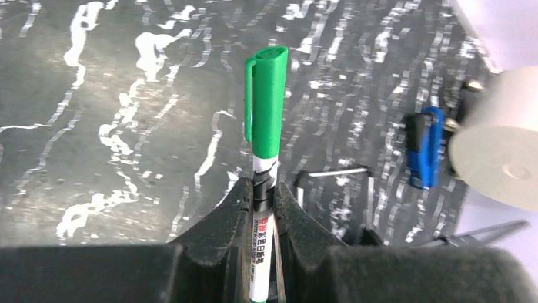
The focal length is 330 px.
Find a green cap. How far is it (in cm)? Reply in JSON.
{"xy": [265, 65], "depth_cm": 11.0}
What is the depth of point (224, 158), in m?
0.344
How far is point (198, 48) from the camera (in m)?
0.305
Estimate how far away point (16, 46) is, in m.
0.220
